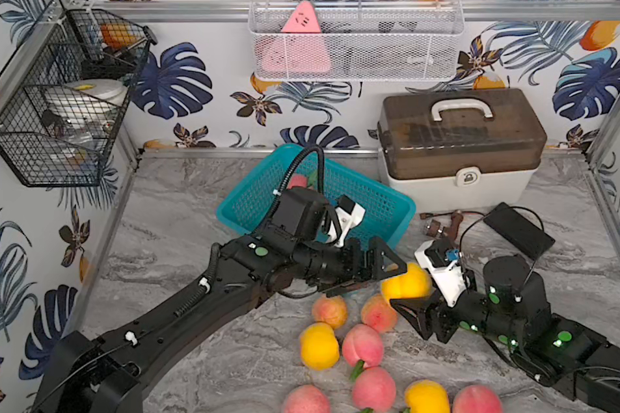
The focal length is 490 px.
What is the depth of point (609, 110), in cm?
116.0
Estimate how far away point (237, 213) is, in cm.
103.8
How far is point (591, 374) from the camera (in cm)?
54.0
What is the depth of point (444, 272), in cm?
66.3
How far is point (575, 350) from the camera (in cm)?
57.0
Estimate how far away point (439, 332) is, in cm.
68.8
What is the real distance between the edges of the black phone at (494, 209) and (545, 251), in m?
0.14
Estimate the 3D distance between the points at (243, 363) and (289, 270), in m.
0.37
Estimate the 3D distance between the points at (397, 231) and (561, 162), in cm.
54.5
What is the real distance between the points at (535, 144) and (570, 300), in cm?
32.6
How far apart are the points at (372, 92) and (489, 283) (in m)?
0.65
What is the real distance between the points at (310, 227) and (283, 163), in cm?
49.1
